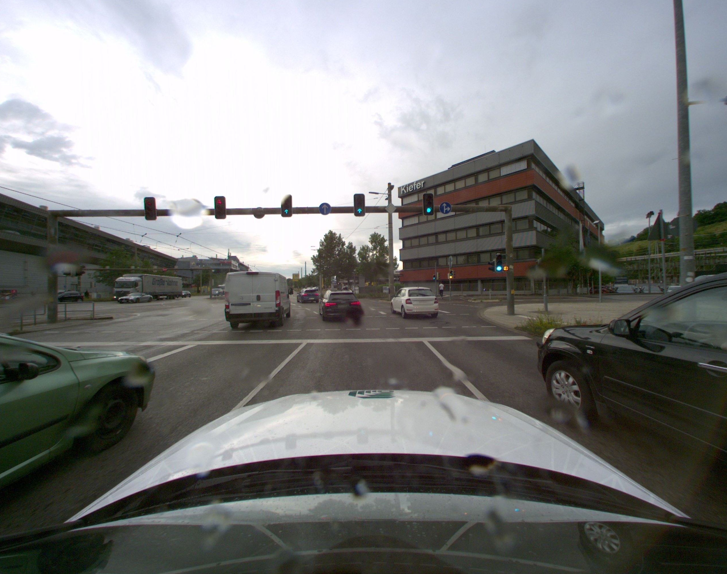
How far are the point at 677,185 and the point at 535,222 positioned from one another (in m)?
35.6

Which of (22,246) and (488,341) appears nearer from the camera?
(488,341)

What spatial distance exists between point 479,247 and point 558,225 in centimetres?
1433

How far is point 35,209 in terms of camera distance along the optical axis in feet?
156

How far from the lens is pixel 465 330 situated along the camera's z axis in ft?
29.9

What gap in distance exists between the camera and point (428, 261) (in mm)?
48027

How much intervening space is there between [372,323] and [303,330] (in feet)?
9.37

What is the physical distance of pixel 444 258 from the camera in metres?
46.0

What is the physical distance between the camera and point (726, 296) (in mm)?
1900

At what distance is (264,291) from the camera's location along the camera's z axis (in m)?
10.3

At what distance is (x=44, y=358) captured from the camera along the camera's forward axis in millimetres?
2287

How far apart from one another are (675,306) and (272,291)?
10127mm

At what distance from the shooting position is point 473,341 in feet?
24.0

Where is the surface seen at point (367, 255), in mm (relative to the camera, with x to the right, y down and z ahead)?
(587, -4015, 36159)

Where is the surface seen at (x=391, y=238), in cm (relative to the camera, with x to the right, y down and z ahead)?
(279, -478, 2756)

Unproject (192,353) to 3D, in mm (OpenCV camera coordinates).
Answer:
(-4138, 1599, 6790)

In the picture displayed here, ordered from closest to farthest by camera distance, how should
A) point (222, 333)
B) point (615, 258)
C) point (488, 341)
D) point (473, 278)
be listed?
point (488, 341), point (222, 333), point (615, 258), point (473, 278)

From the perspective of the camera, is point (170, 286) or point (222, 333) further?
point (170, 286)

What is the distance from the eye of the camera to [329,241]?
45.2 metres

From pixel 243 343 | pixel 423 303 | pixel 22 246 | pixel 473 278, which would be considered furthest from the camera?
pixel 22 246

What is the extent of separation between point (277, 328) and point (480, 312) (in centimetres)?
1032

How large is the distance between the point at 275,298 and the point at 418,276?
40828 mm

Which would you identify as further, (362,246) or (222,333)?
(362,246)
